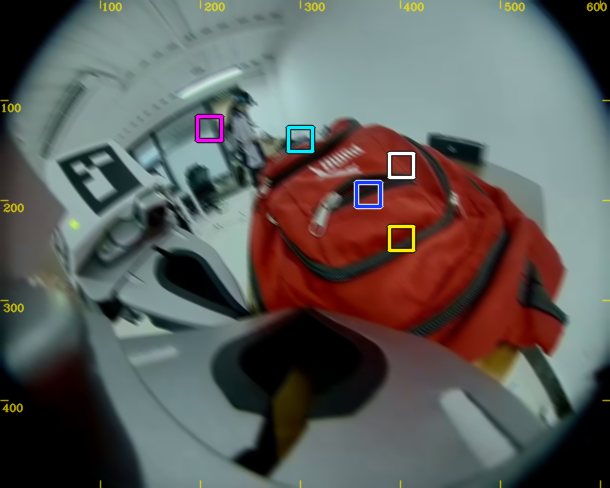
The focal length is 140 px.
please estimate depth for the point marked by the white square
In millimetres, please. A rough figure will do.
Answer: Around 149 mm.
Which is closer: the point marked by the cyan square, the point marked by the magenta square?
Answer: The point marked by the cyan square.
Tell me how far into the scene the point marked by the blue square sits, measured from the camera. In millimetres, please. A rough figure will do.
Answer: Around 127 mm.
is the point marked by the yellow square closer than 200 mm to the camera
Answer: Yes.
